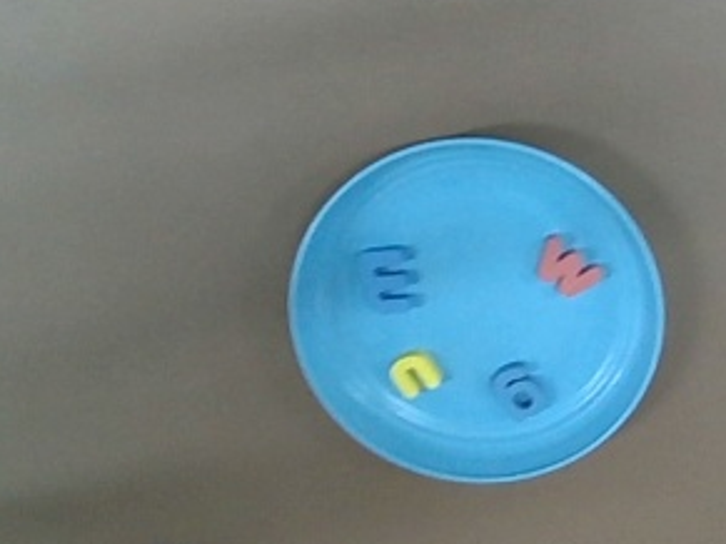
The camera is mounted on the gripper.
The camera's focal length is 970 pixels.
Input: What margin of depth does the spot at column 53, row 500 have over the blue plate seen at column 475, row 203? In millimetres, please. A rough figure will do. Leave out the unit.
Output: 132
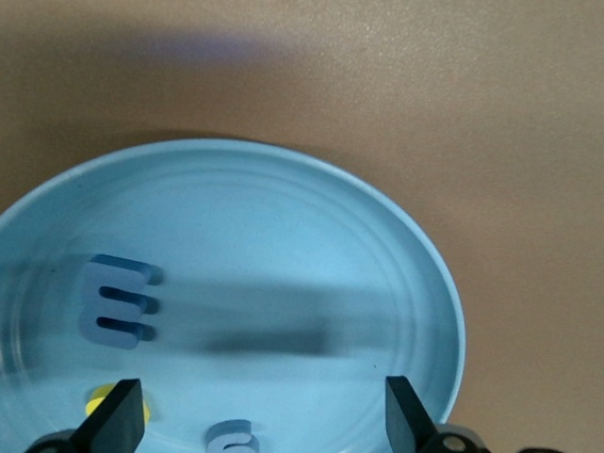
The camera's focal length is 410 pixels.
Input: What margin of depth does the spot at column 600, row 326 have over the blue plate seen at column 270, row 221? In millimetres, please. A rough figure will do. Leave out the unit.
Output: 44
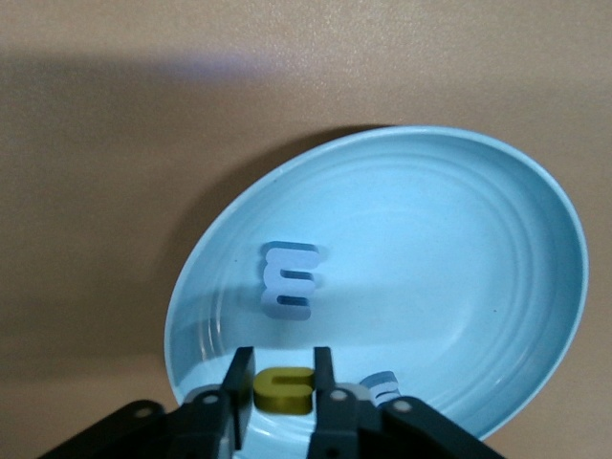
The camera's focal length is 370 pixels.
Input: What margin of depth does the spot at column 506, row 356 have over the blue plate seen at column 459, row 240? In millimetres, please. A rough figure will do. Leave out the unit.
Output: 27
